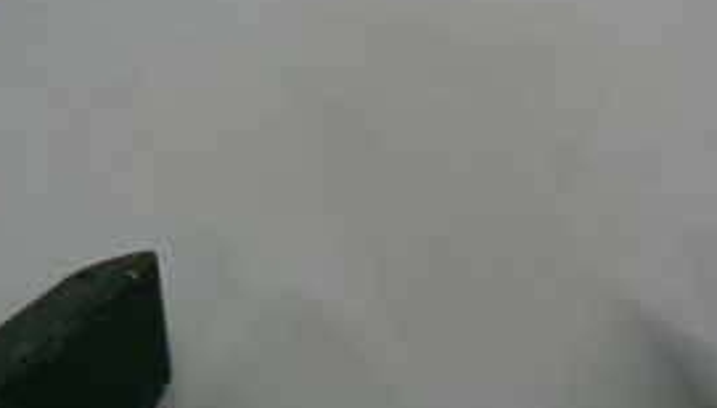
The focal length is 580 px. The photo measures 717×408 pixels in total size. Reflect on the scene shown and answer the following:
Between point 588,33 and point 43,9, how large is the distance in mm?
138

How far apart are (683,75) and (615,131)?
0.03 m

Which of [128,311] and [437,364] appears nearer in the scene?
[128,311]

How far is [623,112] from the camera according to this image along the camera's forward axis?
0.426 ft

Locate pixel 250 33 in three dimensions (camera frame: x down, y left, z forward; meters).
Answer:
(-0.042, 0.027, 0.147)

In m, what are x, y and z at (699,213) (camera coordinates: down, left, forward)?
(0.002, -0.072, 0.117)

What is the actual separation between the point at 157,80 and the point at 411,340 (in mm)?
86

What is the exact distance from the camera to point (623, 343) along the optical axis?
10.5 cm

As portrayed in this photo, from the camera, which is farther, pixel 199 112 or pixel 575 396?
pixel 199 112

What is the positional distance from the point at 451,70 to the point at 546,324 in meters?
0.06

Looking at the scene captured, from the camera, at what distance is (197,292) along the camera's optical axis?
0.12 meters

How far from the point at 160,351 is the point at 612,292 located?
0.274 feet

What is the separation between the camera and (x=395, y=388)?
104 mm

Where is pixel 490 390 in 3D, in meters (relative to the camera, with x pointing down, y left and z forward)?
(0.034, -0.024, 0.103)

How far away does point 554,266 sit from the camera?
4.47 inches

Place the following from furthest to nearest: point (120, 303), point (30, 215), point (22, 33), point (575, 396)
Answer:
1. point (22, 33)
2. point (30, 215)
3. point (575, 396)
4. point (120, 303)

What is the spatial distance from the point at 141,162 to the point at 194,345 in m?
0.04

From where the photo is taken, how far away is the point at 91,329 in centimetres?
7.1

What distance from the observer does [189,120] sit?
135 mm

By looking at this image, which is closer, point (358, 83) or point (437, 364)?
point (437, 364)

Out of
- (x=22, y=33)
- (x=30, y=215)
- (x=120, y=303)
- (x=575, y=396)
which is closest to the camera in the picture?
(x=120, y=303)

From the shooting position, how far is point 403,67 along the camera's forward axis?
13.9 centimetres

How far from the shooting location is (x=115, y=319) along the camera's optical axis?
76 mm
